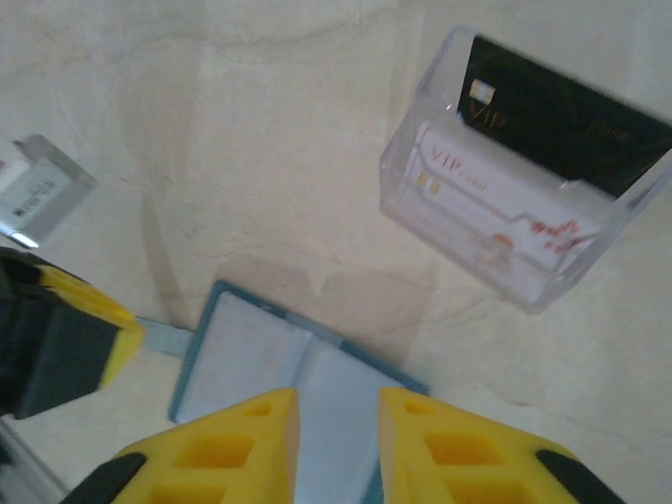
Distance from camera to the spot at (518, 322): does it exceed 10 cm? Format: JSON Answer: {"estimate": true}
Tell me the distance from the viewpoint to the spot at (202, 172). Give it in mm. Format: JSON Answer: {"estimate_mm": 295}
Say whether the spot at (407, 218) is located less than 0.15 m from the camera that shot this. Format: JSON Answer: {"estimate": false}
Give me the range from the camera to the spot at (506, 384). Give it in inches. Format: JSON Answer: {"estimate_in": 8}
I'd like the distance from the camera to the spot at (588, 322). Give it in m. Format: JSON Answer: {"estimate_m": 0.20}
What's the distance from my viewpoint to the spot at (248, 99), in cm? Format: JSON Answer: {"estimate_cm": 29}
